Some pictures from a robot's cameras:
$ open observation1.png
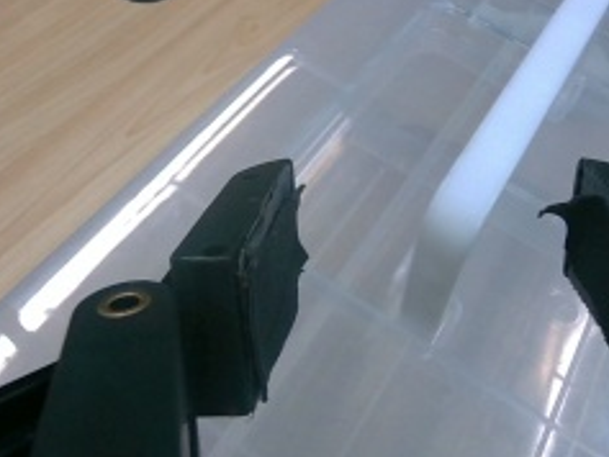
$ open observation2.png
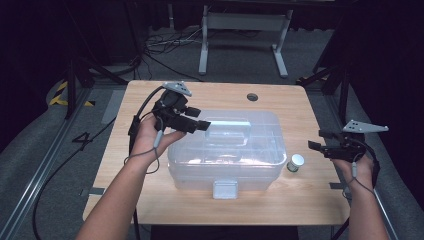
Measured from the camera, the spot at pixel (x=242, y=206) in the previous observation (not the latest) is 0.095 meters away.
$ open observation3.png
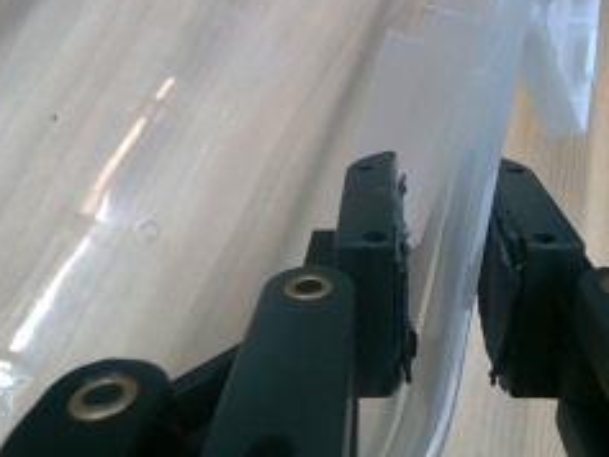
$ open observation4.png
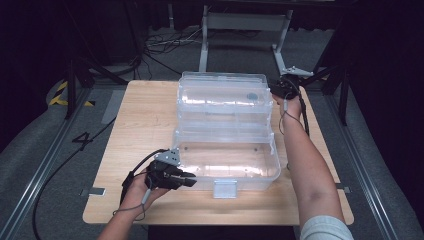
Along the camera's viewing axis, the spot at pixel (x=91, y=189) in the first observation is 0.375 meters out.
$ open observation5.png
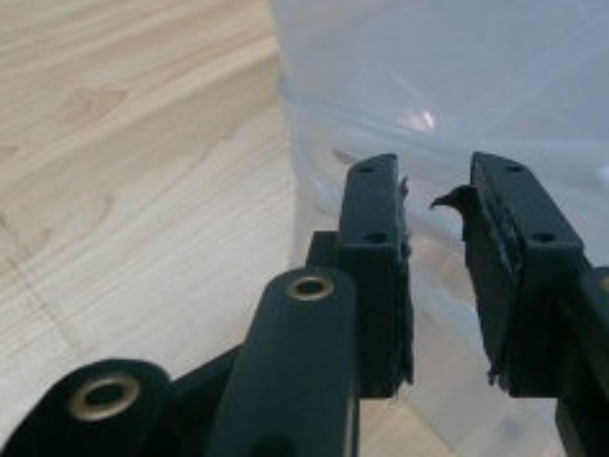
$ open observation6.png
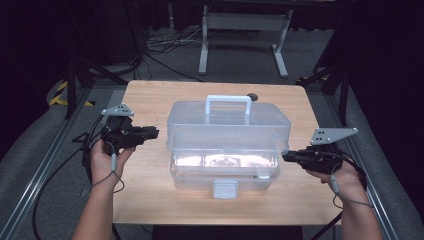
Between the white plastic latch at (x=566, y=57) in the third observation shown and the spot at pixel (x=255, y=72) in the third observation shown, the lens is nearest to the white plastic latch at (x=566, y=57) in the third observation shown.
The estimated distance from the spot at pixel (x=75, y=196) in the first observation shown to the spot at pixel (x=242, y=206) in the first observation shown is 0.306 meters.
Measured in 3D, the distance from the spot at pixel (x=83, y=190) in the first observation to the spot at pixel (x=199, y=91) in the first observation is 0.107 meters.
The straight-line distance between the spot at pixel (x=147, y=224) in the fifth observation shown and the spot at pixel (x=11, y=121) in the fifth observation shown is 0.102 meters.
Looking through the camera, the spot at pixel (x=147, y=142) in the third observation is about 0.197 meters away.
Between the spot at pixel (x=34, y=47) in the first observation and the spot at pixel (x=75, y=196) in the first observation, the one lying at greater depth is the spot at pixel (x=34, y=47) in the first observation.
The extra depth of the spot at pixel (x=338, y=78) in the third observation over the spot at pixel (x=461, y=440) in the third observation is 0.055 meters.
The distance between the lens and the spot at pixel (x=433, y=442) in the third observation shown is 0.088 meters.
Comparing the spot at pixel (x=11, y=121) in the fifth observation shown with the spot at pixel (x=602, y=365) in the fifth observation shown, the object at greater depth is the spot at pixel (x=11, y=121) in the fifth observation shown.
